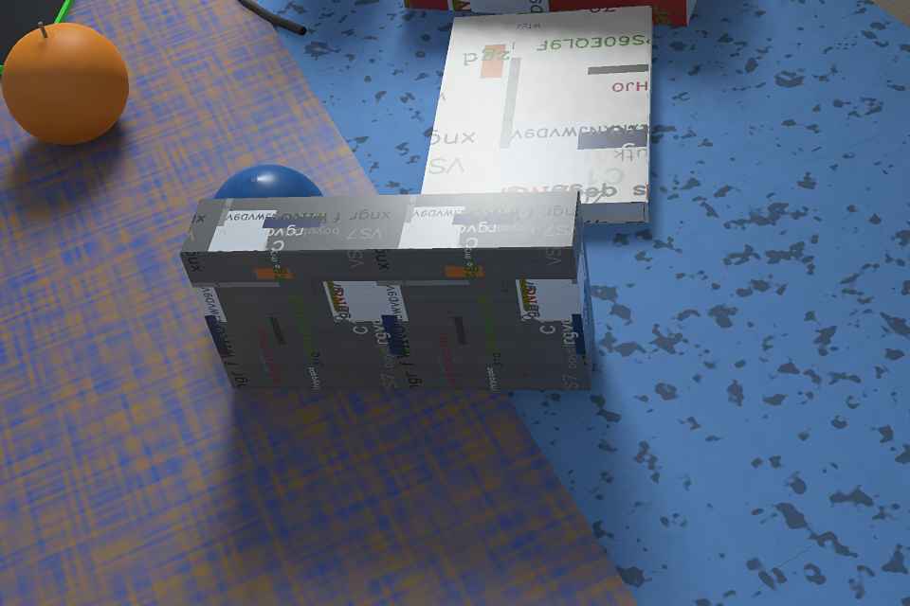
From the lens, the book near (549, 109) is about 32 inches away.
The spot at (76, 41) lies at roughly 33 inches from the camera.
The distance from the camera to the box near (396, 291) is 25 inches.
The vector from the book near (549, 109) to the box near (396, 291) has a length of 9 inches.
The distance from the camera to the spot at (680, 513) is 24 inches.
